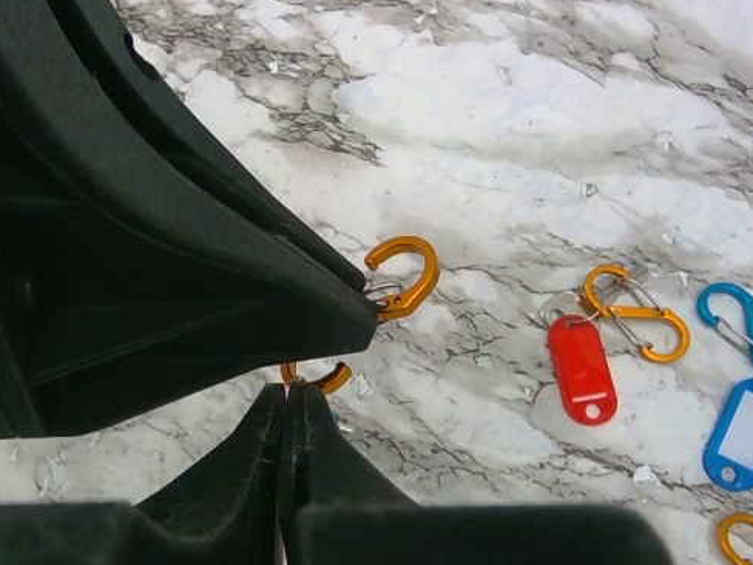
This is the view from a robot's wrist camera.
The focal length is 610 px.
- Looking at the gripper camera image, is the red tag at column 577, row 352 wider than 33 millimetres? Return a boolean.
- False
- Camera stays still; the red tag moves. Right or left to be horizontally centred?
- Left
